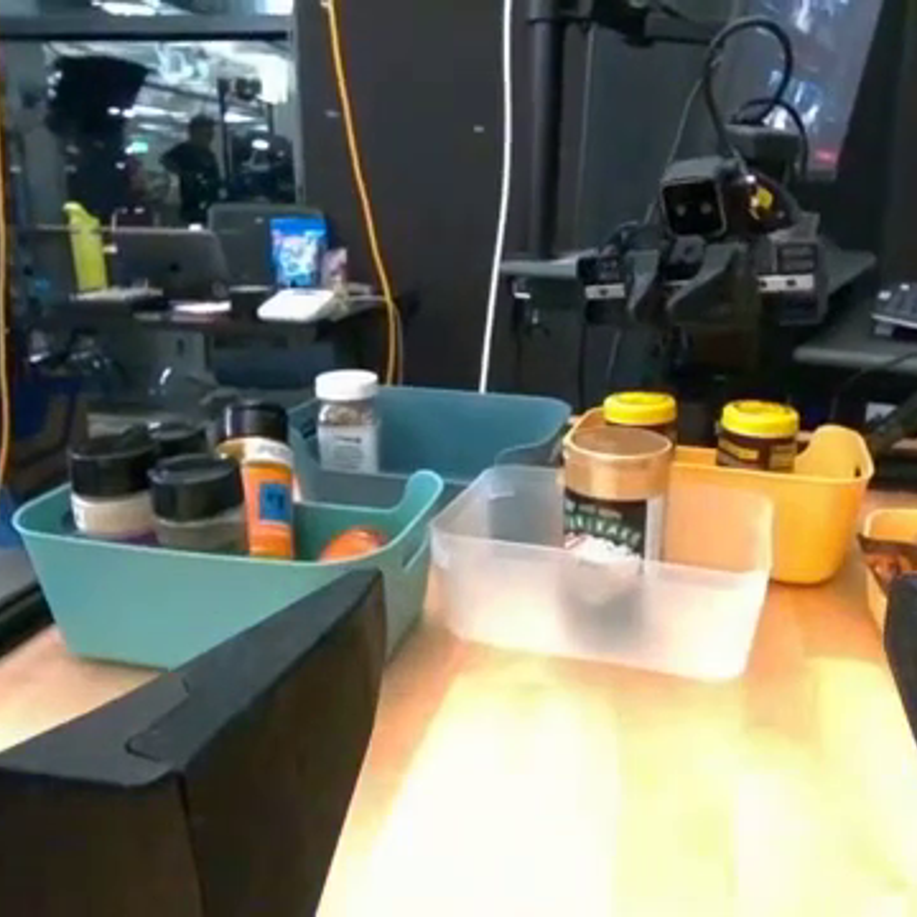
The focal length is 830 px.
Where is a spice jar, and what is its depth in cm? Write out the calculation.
Location: (757, 429)
Endpoints: (718, 431), (794, 439)
Size in the image = √((794 - 718)² + (439 - 431)²) = 76 px
Real size ≈ 4.9 cm
Depth = focal length · real size / size in the image = 830 · 4.9 / 76 = 53.5 cm
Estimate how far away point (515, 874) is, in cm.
31.1
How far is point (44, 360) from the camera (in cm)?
272.6
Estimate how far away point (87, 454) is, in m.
0.418
